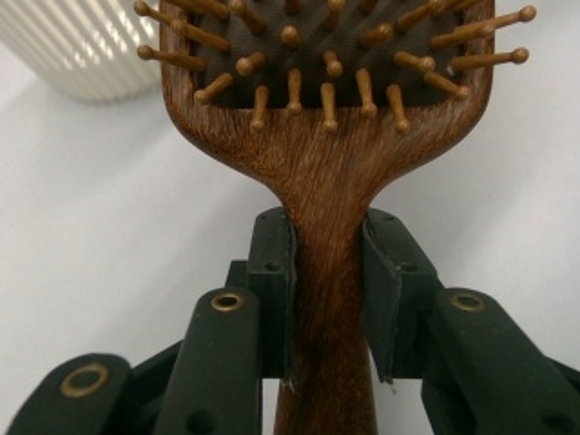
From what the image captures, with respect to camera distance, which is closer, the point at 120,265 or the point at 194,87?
the point at 194,87

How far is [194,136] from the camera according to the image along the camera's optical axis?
82mm

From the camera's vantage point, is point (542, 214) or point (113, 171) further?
point (113, 171)

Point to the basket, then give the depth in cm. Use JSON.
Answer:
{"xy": [71, 46], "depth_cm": 19.8}

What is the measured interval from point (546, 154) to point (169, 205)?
171mm

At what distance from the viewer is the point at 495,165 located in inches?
6.66

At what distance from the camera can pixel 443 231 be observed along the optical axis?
0.16 metres

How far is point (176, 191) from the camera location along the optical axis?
19.7 centimetres

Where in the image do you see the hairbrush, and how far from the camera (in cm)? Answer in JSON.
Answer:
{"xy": [327, 136], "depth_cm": 8.3}

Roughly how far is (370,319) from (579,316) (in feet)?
0.33

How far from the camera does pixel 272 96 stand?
0.08 m

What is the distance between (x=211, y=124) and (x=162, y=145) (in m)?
0.14

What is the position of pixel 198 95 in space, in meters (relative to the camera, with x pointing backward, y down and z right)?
(-0.075, -0.024, -0.018)

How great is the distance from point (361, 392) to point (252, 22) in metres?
0.08

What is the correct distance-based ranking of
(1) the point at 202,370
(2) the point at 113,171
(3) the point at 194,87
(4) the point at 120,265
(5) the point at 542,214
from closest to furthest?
(1) the point at 202,370, (3) the point at 194,87, (5) the point at 542,214, (4) the point at 120,265, (2) the point at 113,171

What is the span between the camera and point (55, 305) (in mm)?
181

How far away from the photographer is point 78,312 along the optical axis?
0.18m

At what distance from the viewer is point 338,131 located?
3.26 inches

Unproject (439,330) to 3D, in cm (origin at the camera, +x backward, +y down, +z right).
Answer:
(-6.3, 1.8, 2.4)
